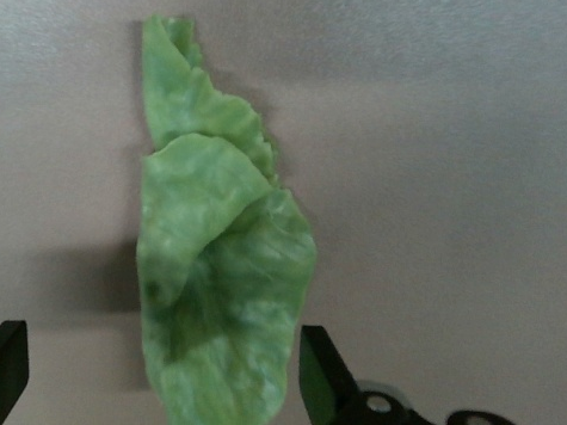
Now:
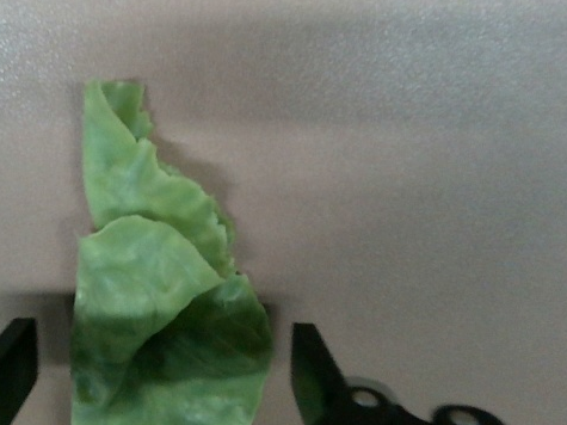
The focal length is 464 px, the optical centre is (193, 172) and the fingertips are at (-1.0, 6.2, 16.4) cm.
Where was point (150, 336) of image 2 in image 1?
[209, 240]
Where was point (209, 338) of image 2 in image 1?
[258, 245]
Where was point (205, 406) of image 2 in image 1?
[256, 309]
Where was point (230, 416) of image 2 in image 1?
[277, 318]
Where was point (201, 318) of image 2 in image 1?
[251, 227]
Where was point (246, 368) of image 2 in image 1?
[291, 272]
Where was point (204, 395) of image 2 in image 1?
[254, 300]
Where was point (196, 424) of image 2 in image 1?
[248, 324]
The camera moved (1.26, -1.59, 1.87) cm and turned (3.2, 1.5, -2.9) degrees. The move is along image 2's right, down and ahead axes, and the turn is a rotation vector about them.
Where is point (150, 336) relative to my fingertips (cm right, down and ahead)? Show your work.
In image 1: (209, 240)
Lens distortion: small
Corrected for the turn = (209, 240) rotated by (-3.2, -1.5, 2.9) degrees = (193, 267)
Disparity in y = 267 − 336 = -69 px
Pixels from centre = 267 − 172 = 95 px
Depth = (focal length × move down − pixels from centre × move ahead) ÷ disparity = (464 × (-1.59) − 95 × 1.87) ÷ (-69) = (-737.76 − 177.65) ÷ (-69) = -915.41 ÷ (-69) = 13.3 cm
Right of the camera = (x − centre x) × depth ÷ focal length = (150 − 193) × 13.3 ÷ 464 = -1.2 cm
Down from the camera = (y − centre y) × depth ÷ focal length = (336 − 172) × 13.3 ÷ 464 = 4.7 cm
From the fingertips = (right, down, depth) − fingertips = (-1.2, 4.7, 13.3) − (-1.0, 6.2, 16.4) = (-0.2, -1.5, -3.1) cm
Between the fingers? maybe
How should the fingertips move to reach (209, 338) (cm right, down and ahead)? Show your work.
In image 1: (258, 245)
Lens distortion: small
Corrected for the turn = (258, 245) rotated by (-3.2, -1.5, 2.9) degrees = (242, 274)
Disparity in y = 274 − 338 = -64 px
Pixels from centre = 274 − 172 = 102 px
Depth = (focal length × move down − pixels from centre × move ahead) ÷ disparity = (464 × (-1.59) − 102 × 1.87) ÷ (-64) = (-737.76 − 190.74) ÷ (-64) = -928.5 ÷ (-64) = 14.5 cm
Right of the camera = (x − centre x) × depth ÷ focal length = (209 − 193) × 14.5 ÷ 464 = 0.5 cm
Down from the camera = (y − centre y) × depth ÷ focal length = (338 − 172) × 14.5 ÷ 464 = 5.2 cm
From the fingertips = (right, down, depth) − fingertips = (0.5, 5.2, 14.5) − (-1.0, 6.2, 16.4) = (1.5, -1.0, -1.9) cm
Between the fingers? maybe
